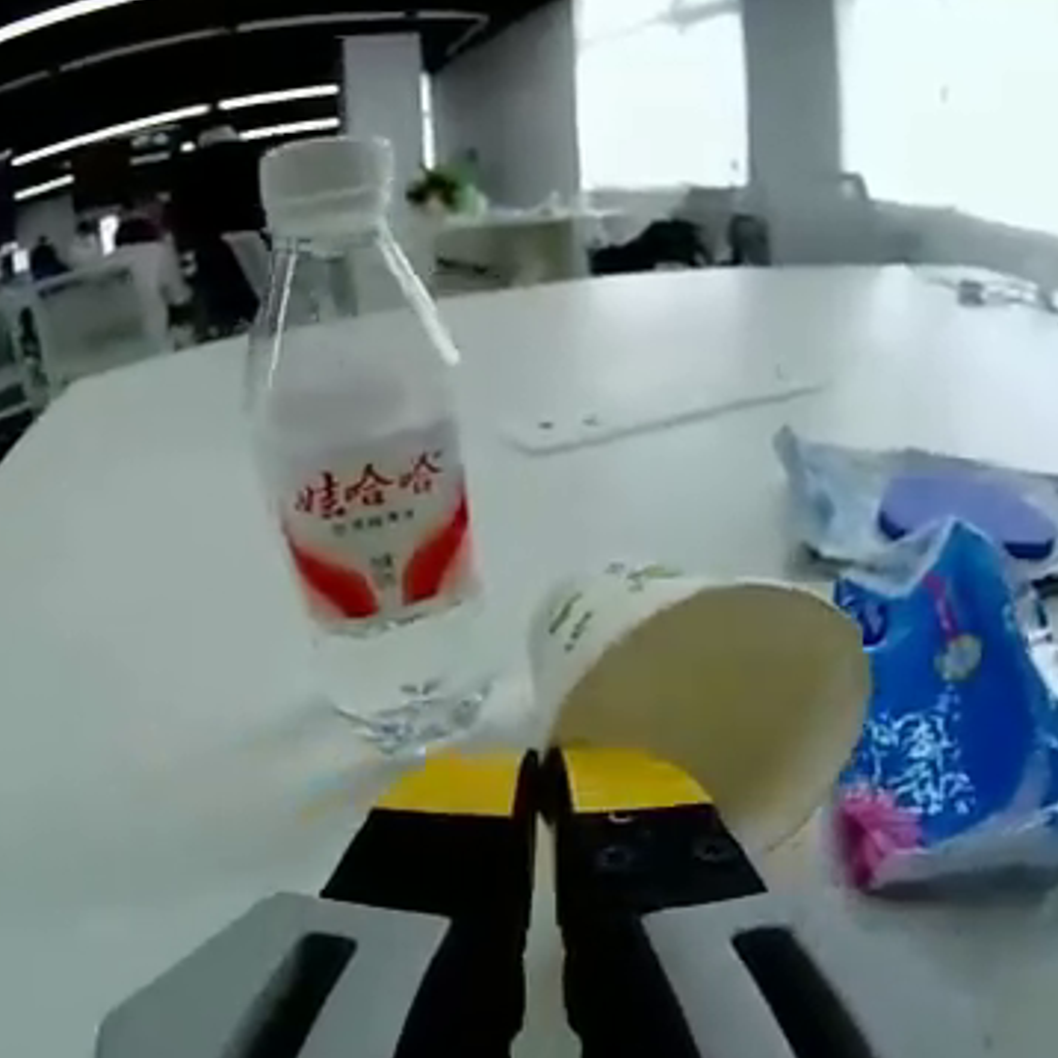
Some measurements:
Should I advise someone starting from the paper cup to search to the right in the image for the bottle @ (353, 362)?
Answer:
no
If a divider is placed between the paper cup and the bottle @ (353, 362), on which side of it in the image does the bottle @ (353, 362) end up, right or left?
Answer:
left
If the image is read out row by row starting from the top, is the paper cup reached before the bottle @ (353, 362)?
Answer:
no
